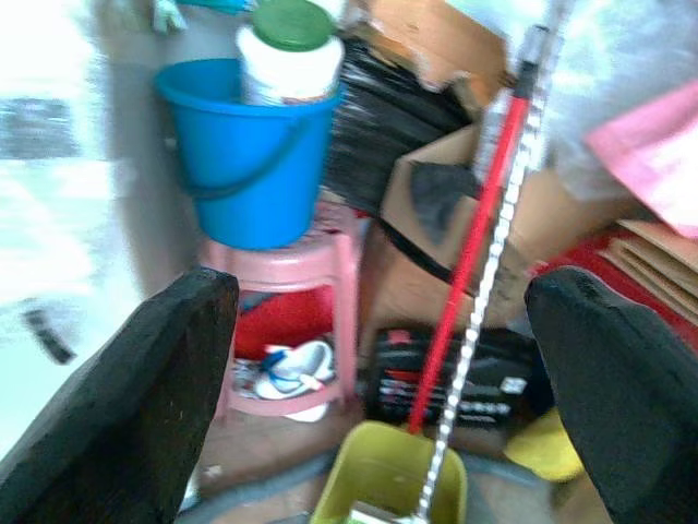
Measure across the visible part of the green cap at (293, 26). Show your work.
Physical size ≈ 10.9 cm
Edges: (252, 26), (336, 26)
Apparent size = 336 - 252 = 84 px
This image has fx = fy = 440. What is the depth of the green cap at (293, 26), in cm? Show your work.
Distance = focal length * physical size / apparent size = 440 * 10.9 / 84 = 57.1 cm
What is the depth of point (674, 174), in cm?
46.7
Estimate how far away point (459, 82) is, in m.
0.806
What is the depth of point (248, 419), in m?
0.937
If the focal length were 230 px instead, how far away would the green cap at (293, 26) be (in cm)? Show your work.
Distance = focal length * physical size / apparent size = 230 * 10.9 / 84 = 29.8 cm
